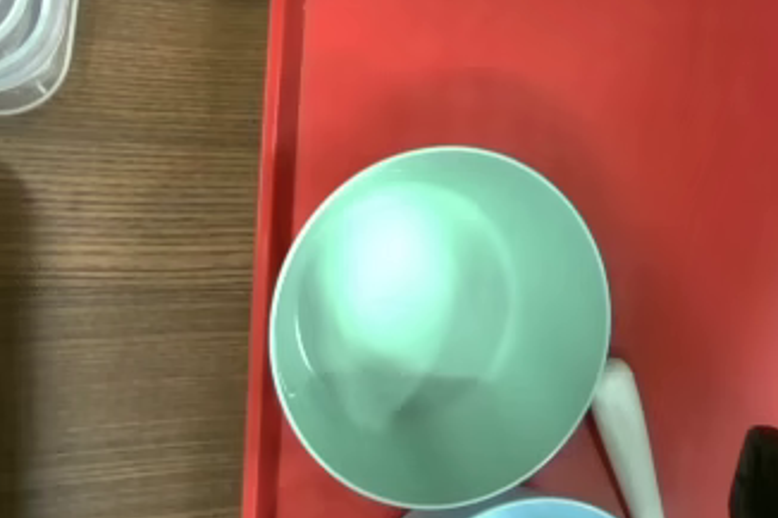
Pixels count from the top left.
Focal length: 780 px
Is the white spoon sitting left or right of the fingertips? right
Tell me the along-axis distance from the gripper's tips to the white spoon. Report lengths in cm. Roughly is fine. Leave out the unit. 17
